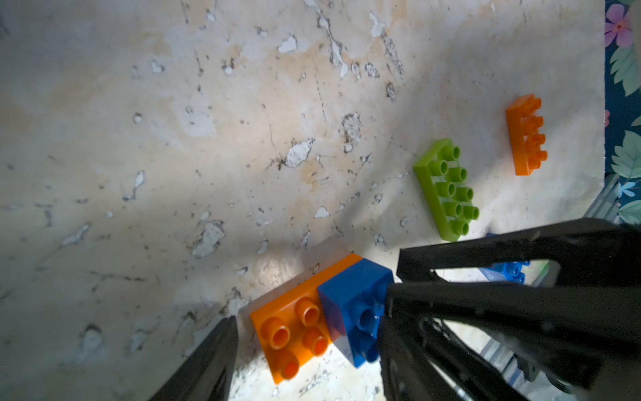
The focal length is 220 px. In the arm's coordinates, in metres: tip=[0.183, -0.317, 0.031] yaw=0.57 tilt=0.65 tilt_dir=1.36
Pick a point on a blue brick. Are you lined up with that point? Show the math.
Blue brick: at (354, 294)
Spot straight below the gripper: (301, 319)
Error right in the image ≈ 0.018 m
Error up in the image ≈ 0.012 m
Image right, in the arm's axes = (cos(yaw), sin(yaw)) = (cos(0.57), sin(0.57)) = (0.842, 0.540)
Image up, in the arm's axes = (-sin(yaw), cos(yaw)) = (-0.540, 0.842)
Move = error right × image right + error up × image up = 0.018 × (0.842, 0.540) + 0.012 × (-0.540, 0.842) = (0.009, 0.020) m
Target = tip + move = (0.183, -0.317) + (0.009, 0.020) = (0.192, -0.297) m
Length of the move = √(0.009² + 0.020²) = 0.022 m
Lined up (within 0.02 m)? 0.022 ≥ 0.02, so no
